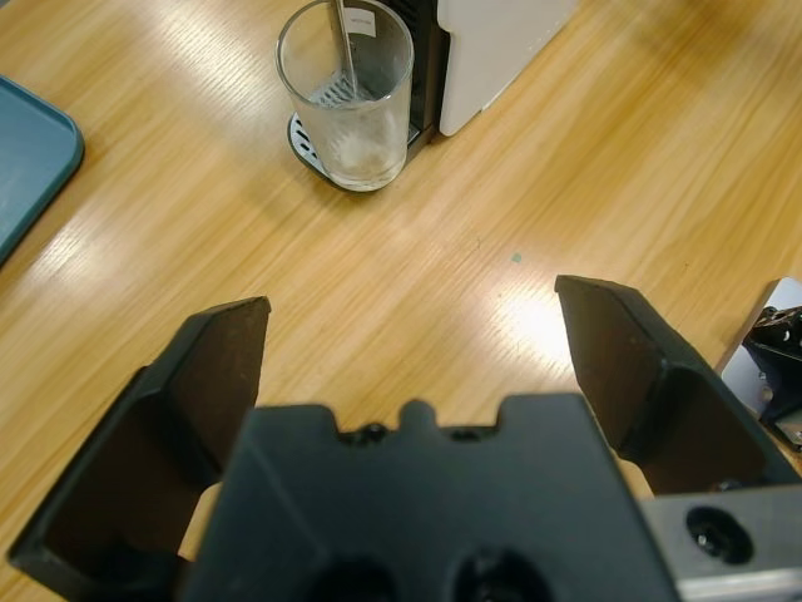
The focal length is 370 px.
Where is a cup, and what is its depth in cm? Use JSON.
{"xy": [357, 128], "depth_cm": 21.0}
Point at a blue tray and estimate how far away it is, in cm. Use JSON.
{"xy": [40, 138], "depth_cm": 29.4}
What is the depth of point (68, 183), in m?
0.292
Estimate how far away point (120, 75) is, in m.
0.310
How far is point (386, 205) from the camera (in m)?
0.296
